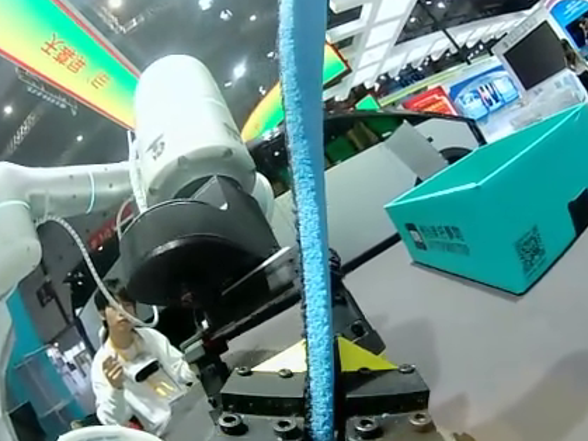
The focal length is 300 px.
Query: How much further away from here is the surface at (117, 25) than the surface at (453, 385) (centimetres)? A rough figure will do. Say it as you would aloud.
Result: three hundred sixty-eight centimetres
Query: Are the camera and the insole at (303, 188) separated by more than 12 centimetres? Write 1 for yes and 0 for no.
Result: 0
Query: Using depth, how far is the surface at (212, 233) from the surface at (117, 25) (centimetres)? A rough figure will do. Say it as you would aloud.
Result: six hundred sixteen centimetres
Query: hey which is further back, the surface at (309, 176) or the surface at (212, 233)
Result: the surface at (212, 233)
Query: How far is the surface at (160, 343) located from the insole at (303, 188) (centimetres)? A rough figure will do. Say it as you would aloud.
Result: one hundred forty-seven centimetres
